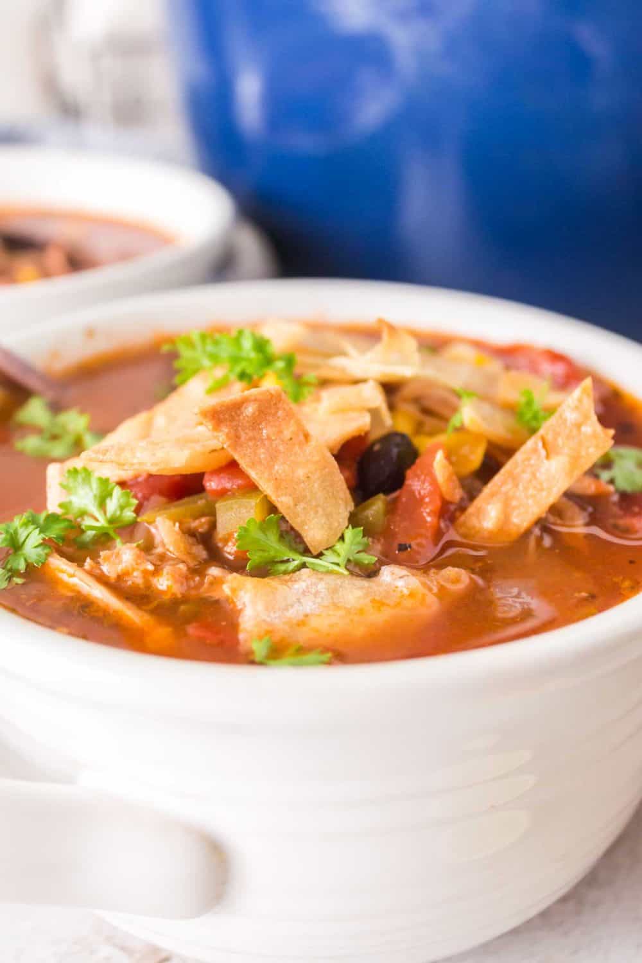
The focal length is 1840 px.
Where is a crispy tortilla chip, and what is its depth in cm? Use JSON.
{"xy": [332, 608], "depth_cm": 30.9}
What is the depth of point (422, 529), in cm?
33.9
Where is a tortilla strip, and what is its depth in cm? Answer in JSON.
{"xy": [200, 444], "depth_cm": 33.8}
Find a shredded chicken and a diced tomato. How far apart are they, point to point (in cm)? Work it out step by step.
Shredded chicken: pixel (152, 574), depth ≈ 32.1 cm
Diced tomato: pixel (416, 514), depth ≈ 34.1 cm
Difference across the image ≈ 4.8 cm
Depth difference = 34.1 − 32.1 = 2.0 cm
Straight-line distance = √(difference across the image² + depth difference²) = √(4.8² + 2.0²) = 5.2 cm
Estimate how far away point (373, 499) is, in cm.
34.3
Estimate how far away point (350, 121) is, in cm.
48.0
